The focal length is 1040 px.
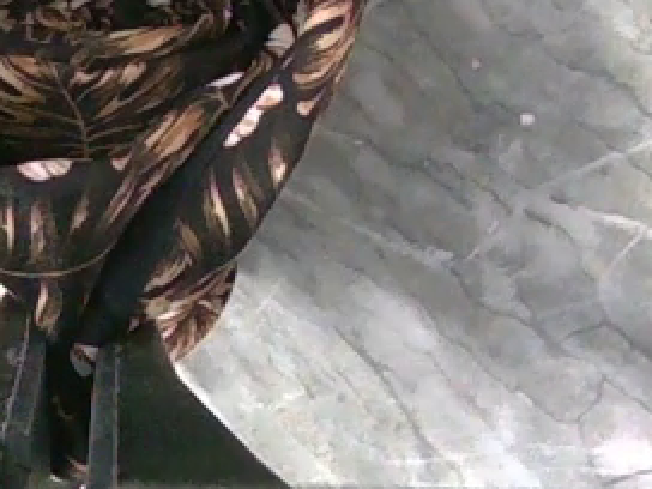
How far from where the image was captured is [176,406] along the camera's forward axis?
0.318 feet

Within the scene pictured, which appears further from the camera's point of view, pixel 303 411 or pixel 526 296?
pixel 303 411

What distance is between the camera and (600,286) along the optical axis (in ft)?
0.49

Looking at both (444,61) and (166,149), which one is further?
(444,61)

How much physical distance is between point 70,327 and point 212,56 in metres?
0.04

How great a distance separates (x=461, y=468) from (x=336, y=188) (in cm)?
5.1

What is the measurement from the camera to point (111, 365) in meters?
0.11

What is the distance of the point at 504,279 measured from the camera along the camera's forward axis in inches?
6.27

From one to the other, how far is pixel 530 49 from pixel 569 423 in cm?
5.6

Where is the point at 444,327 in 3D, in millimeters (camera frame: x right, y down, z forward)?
(18, 13, 172)

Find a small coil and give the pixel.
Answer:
[109,123]

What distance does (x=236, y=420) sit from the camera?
0.23 meters

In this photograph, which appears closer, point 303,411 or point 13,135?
point 13,135

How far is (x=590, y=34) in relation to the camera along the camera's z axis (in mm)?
135

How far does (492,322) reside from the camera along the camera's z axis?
0.16 m

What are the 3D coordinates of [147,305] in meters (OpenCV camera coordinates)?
(-0.020, 0.007, 0.114)

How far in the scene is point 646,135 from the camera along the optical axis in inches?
5.34
